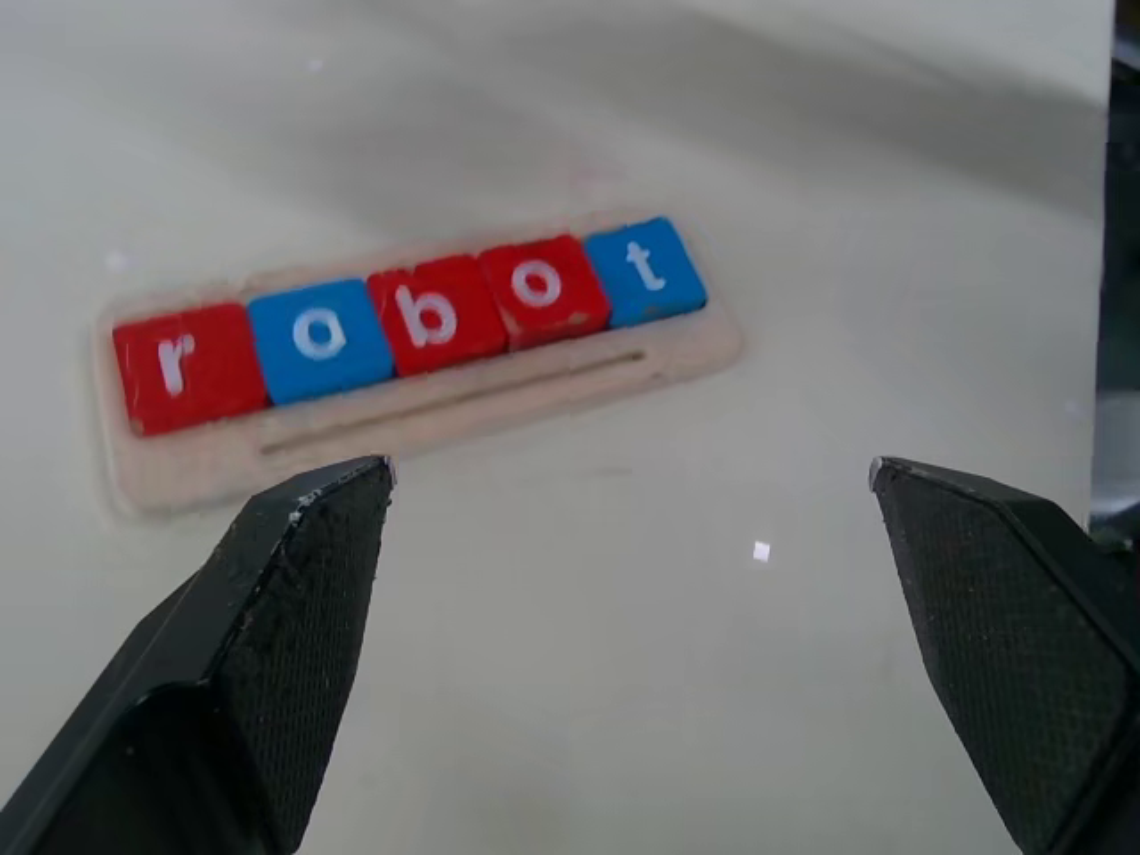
The red block at (187, 364) and the blue block at (323, 346) sit about 3 cm from each other.
Seen from the camera, the red block at (187, 364) lies at a depth of 16 cm.
The long narrow light-wood tray at (401, 417) appears at a camera distance of 17 cm.
The width across the blue block at (323, 346) works out to 3 cm.
